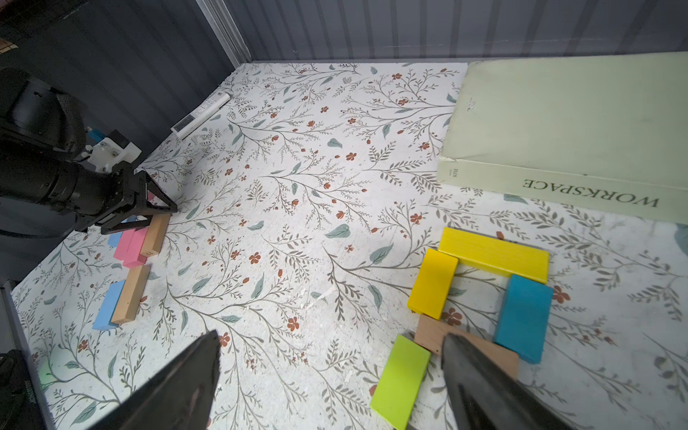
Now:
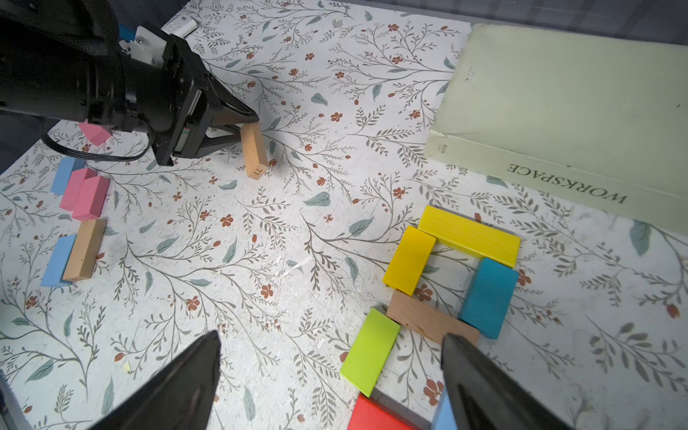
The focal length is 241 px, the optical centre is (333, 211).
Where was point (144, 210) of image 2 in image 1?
[182, 254]
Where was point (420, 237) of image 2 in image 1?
[441, 259]
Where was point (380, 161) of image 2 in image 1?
[395, 191]
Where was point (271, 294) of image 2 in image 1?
[297, 326]
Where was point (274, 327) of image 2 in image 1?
[301, 361]
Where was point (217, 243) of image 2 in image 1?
[246, 280]
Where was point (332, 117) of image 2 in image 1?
[347, 157]
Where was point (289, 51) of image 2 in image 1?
[306, 107]
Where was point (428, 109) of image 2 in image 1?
[437, 140]
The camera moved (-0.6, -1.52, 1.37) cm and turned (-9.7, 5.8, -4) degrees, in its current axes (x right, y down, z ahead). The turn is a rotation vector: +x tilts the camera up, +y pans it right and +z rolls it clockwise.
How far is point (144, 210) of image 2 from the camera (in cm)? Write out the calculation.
Match in image 1: (182, 254)
Lens distortion: small
Corrected for the turn = (182, 254) rotated by (9.7, -5.8, 4) degrees = (146, 202)
Disparity in y = 202 - 210 = -8 px, too small to triangulate
Depth ~ 34.1 cm
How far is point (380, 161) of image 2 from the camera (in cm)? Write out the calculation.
Match in image 1: (395, 191)
Lens distortion: small
Corrected for the turn = (395, 191) rotated by (9.7, -5.8, 4) degrees = (374, 153)
Disparity in y = 153 - 161 = -8 px, too small to triangulate
Depth ~ 30.6 cm
